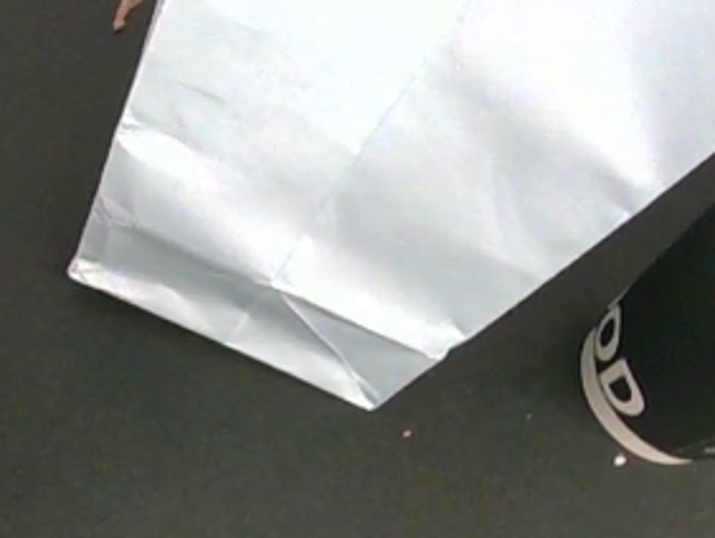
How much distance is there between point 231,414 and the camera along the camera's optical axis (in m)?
0.317

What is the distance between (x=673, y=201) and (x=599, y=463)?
125mm

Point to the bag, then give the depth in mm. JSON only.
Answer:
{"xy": [564, 3], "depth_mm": 188}

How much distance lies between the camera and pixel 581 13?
7.44 inches

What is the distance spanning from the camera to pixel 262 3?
0.205 metres

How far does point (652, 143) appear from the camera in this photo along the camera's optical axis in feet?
0.684

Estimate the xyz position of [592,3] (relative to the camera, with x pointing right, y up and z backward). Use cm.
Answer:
(4.1, 4.7, -18.7)

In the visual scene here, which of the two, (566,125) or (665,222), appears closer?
(566,125)

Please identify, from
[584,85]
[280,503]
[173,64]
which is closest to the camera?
[584,85]

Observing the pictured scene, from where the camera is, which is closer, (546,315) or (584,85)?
(584,85)

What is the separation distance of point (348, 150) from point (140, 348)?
12.0 cm

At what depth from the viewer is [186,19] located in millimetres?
212

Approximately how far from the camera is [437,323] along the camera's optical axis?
278 millimetres

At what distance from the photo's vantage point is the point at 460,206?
23.8 centimetres

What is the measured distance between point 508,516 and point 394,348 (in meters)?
0.080

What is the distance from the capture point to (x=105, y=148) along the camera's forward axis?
13.67 inches

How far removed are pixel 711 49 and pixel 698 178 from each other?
0.260 meters

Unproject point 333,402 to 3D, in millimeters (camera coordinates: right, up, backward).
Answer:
(-8, -44, -331)
